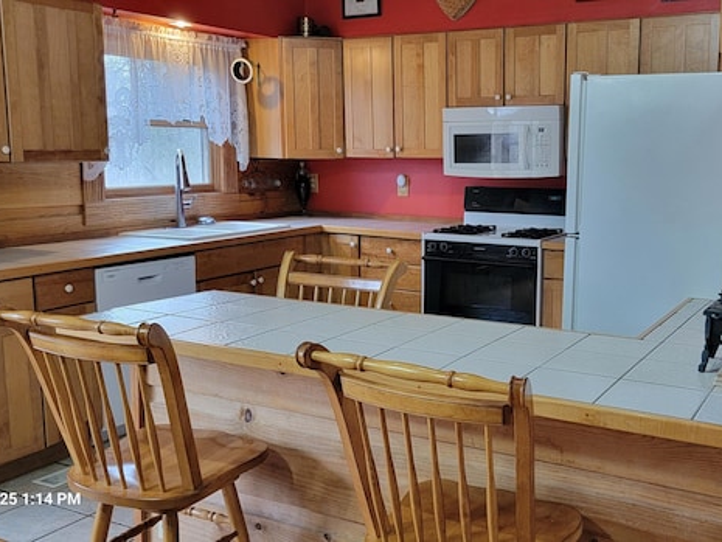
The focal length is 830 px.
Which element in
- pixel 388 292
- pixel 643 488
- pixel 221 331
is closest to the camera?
pixel 643 488

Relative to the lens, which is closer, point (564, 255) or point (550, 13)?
point (564, 255)

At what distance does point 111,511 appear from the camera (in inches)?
76.5

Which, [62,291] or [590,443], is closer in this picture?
[590,443]

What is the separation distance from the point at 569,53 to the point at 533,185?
80 centimetres

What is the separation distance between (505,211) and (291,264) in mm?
2250

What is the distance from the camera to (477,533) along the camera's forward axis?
4.92 ft

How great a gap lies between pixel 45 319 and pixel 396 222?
3522mm

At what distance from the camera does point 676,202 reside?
3261mm

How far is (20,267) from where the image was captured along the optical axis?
3.20 meters

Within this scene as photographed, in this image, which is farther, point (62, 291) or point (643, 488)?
point (62, 291)

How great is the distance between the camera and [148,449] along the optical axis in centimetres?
202

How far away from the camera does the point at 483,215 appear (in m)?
4.83

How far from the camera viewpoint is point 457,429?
132 centimetres

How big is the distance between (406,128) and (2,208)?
7.35 ft

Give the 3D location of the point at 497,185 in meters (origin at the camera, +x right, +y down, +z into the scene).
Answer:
(0.80, -0.50, 4.86)

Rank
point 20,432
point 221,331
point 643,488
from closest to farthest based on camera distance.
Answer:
point 643,488
point 221,331
point 20,432

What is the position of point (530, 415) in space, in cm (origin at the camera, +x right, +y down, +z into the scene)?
(26, 22, 125)

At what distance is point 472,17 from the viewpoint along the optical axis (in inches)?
188

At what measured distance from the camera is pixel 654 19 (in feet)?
13.2

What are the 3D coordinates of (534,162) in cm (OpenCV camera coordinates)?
(91, -57, 432)

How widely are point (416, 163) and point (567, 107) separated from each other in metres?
1.15

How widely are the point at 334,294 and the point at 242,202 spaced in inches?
49.8
